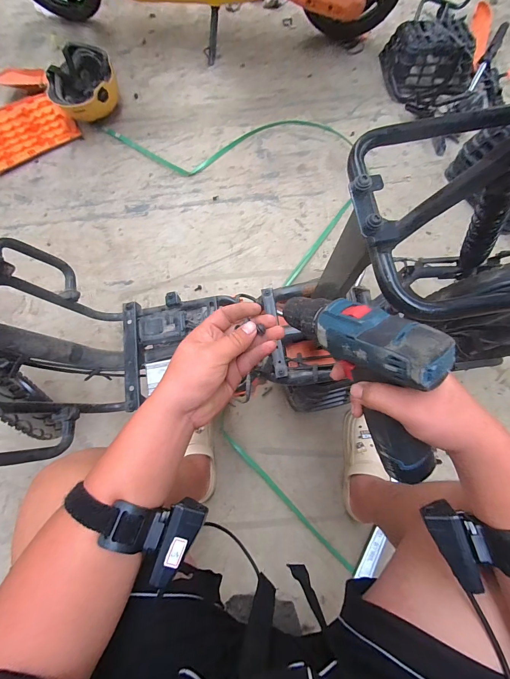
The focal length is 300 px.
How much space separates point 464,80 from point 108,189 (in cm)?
139.6

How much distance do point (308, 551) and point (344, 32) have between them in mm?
1896

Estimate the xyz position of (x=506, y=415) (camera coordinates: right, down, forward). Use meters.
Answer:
(0.700, 0.212, 0.843)

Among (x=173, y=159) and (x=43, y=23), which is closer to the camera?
(x=173, y=159)

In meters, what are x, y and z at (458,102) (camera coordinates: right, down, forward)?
(0.736, -0.858, 1.094)

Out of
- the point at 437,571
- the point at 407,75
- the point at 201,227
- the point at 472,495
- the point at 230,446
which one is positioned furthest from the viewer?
the point at 407,75

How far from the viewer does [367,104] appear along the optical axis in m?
1.184

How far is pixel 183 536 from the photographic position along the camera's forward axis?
10.94 inches

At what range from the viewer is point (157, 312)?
0.652 meters

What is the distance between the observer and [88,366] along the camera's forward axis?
578 millimetres

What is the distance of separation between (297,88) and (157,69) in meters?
0.561

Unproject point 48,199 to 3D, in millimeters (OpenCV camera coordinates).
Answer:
(-719, -488, 1055)

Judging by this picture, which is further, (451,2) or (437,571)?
(451,2)

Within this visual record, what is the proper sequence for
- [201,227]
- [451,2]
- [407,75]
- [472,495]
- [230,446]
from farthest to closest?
[451,2] > [407,75] > [201,227] > [230,446] > [472,495]

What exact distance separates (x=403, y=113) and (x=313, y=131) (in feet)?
1.055

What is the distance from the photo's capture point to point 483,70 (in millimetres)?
1139

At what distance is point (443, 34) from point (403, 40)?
0.136 metres

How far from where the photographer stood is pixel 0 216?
1045 millimetres

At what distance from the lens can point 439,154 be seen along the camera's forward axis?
3.564ft

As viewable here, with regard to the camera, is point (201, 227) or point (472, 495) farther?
point (201, 227)

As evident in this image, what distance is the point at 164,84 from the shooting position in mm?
1174

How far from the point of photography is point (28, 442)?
0.890 metres

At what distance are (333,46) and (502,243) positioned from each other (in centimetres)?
106.6
